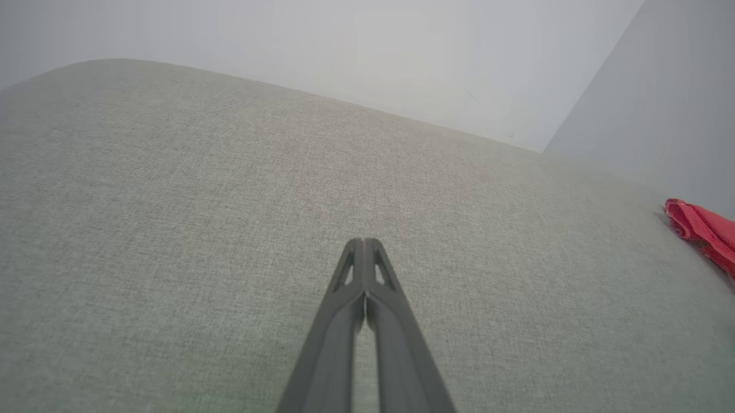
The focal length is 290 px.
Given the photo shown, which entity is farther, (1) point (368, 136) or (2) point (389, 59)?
(2) point (389, 59)

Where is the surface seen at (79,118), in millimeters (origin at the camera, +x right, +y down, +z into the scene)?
(-282, -86, 264)

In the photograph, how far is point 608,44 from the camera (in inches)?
21.85

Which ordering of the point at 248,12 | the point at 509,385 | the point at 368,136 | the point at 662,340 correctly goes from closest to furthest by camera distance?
the point at 509,385 → the point at 662,340 → the point at 368,136 → the point at 248,12

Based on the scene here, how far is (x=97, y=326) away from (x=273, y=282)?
9.4 cm

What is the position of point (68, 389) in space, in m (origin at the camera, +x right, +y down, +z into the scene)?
(-0.144, 0.089, 0.131)

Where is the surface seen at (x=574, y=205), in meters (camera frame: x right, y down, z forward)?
(0.249, -0.002, 0.341)

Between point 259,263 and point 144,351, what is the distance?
75 mm

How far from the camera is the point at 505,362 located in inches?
7.46

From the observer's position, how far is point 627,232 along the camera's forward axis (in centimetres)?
32.8

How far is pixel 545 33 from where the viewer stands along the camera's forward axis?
54.7 centimetres

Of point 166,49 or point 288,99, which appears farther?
point 166,49

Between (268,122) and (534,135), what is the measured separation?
65.7cm

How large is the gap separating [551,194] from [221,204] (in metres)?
0.360

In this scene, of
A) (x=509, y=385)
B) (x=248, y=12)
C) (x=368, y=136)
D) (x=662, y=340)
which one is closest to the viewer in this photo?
(x=509, y=385)

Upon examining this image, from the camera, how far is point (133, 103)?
0.989ft

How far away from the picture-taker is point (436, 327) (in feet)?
0.634

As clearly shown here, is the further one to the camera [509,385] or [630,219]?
[630,219]

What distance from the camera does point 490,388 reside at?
0.177 metres

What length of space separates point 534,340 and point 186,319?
22.7cm

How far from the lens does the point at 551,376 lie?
0.190m

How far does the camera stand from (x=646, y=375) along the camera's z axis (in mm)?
206

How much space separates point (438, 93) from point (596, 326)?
54.6 centimetres
